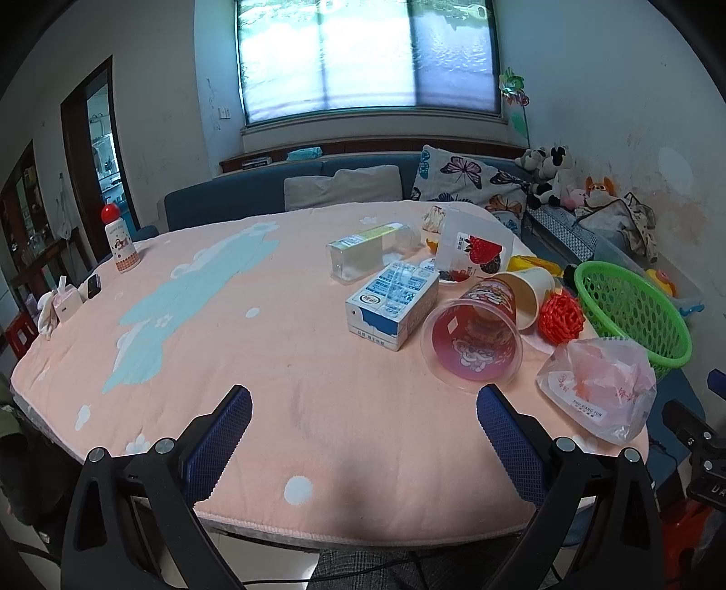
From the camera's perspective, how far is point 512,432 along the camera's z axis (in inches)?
3.03

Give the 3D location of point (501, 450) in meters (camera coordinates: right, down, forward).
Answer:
(0.050, 0.051, 0.083)

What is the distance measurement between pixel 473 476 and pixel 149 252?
0.866 metres

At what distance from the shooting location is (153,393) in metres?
0.245

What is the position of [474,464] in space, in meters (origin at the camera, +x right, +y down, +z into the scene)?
(0.087, 0.120, 0.180)

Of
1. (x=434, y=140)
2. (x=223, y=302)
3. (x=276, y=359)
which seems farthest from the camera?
(x=434, y=140)

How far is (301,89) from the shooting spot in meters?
1.618

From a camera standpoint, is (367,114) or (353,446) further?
(367,114)

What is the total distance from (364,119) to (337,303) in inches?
75.40

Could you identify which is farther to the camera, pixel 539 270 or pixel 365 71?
pixel 365 71

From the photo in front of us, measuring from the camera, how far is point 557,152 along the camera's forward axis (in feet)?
3.179

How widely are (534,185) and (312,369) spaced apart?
1.522 m

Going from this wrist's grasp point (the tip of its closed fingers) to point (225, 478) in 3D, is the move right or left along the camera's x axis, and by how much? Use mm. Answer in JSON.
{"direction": "left", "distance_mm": 112}

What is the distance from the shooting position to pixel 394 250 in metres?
0.469

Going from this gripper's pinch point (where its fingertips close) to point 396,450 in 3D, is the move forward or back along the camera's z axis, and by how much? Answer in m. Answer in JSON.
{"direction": "forward", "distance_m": 0.068}

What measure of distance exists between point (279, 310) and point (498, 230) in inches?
11.72

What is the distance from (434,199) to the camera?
3.962 ft

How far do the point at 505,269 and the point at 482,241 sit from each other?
0.046 metres

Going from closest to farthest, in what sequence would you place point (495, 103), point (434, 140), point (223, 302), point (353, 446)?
point (353, 446) → point (223, 302) → point (434, 140) → point (495, 103)

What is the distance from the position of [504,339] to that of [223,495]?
301mm

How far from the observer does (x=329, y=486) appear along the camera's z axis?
0.580 feet

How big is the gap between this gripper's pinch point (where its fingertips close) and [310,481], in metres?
0.115

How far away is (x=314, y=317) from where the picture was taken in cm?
34.1

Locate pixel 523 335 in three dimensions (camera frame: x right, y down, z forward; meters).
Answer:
(0.189, 0.031, 0.288)

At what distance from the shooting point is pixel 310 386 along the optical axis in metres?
0.255

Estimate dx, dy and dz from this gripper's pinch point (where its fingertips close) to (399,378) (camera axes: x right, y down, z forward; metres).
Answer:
(0.036, 0.032, 0.127)

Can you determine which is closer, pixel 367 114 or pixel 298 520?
pixel 298 520
